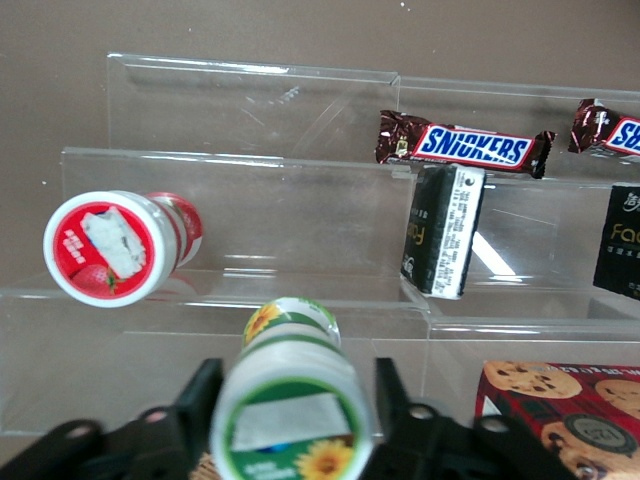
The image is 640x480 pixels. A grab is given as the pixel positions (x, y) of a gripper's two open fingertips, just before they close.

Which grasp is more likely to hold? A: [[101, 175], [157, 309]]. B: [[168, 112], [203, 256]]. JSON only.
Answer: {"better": "A", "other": "slips"}

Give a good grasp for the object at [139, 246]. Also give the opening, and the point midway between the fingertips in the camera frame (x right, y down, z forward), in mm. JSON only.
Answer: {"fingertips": [[109, 172], [157, 310]], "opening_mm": 77, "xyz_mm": [-102, 1, 205]}

